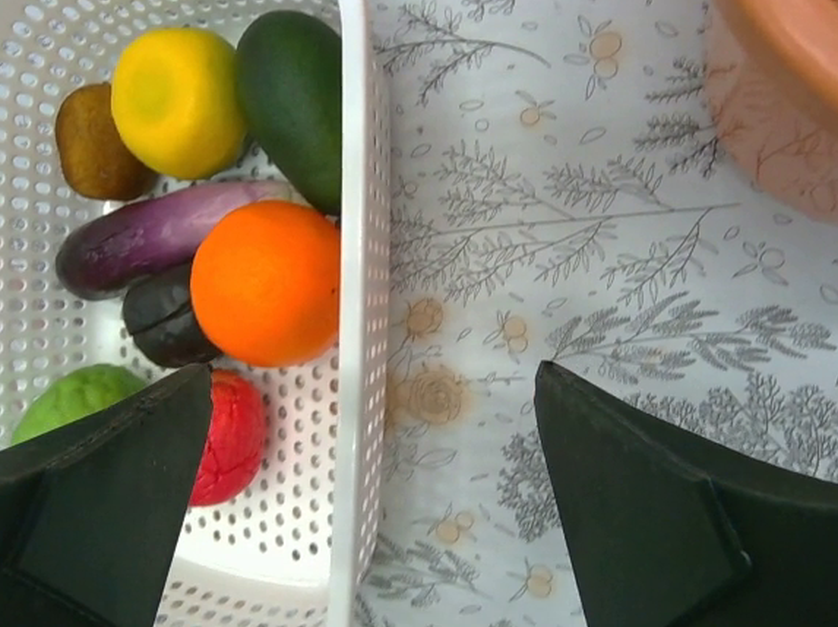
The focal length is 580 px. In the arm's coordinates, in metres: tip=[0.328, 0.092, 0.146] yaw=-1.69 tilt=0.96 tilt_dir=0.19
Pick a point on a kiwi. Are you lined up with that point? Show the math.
Kiwi: pixel (100, 165)
Going straight down, the gripper lands at: (489, 348)
Gap right in the image ≈ -0.198 m
Gap up in the image ≈ 0.095 m
Image right, in the arm's axes = (cos(yaw), sin(yaw)) = (cos(-1.69), sin(-1.69)) = (-0.119, -0.993)
Image up, in the arm's axes = (-sin(yaw), cos(yaw)) = (0.993, -0.119)
Move = gap right × image right + gap up × image up = -0.198 × (-0.119, -0.993) + 0.095 × (0.993, -0.119) = (0.118, 0.185) m
Target = tip + move = (0.328, 0.092) + (0.118, 0.185) = (0.446, 0.277) m
Distance to move = √(0.118² + 0.185²) = 0.219 m
Lined up (within 0.02 m)? 0.219 ≥ 0.02, so no
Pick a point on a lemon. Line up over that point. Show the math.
Lemon: pixel (177, 114)
Going straight down, the gripper lands at: (489, 348)
Gap right in the image ≈ -0.131 m
Gap up in the image ≈ 0.109 m
Image right, in the arm's axes = (cos(yaw), sin(yaw)) = (cos(-1.69), sin(-1.69)) = (-0.119, -0.993)
Image up, in the arm's axes = (-sin(yaw), cos(yaw)) = (0.993, -0.119)
Move = gap right × image right + gap up × image up = -0.131 × (-0.119, -0.993) + 0.109 × (0.993, -0.119) = (0.124, 0.117) m
Target = tip + move = (0.328, 0.092) + (0.124, 0.117) = (0.452, 0.209) m
Distance to move = √(0.124² + 0.117²) = 0.170 m
Lined up before the move (within 0.02 m)? 0.170 ≥ 0.02, so no
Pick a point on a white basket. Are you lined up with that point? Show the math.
White basket: pixel (271, 563)
Going straight down, the gripper lands at: (489, 348)
Gap right in the image ≈ -0.121 m
Gap up in the image ≈ -0.122 m
Image right, in the arm's axes = (cos(yaw), sin(yaw)) = (cos(-1.69), sin(-1.69)) = (-0.119, -0.993)
Image up, in the arm's axes = (-sin(yaw), cos(yaw)) = (0.993, -0.119)
Move = gap right × image right + gap up × image up = -0.121 × (-0.119, -0.993) + (-0.122) × (0.993, -0.119) = (-0.107, 0.135) m
Target = tip + move = (0.328, 0.092) + (-0.107, 0.135) = (0.221, 0.227) m
Distance to move = √((-0.107)² + 0.135²) = 0.172 m
Lined up (within 0.02 m)? 0.172 ≥ 0.02, so no
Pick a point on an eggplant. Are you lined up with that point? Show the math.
Eggplant: pixel (148, 237)
Going straight down, the gripper lands at: (489, 348)
Gap right in the image ≈ -0.165 m
Gap up in the image ≈ 0.056 m
Image right, in the arm's axes = (cos(yaw), sin(yaw)) = (cos(-1.69), sin(-1.69)) = (-0.119, -0.993)
Image up, in the arm's axes = (-sin(yaw), cos(yaw)) = (0.993, -0.119)
Move = gap right × image right + gap up × image up = -0.165 × (-0.119, -0.993) + 0.056 × (0.993, -0.119) = (0.075, 0.157) m
Target = tip + move = (0.328, 0.092) + (0.075, 0.157) = (0.403, 0.249) m
Distance to move = √(0.075² + 0.157²) = 0.174 m
Lined up (within 0.02 m)? 0.174 ≥ 0.02, so no
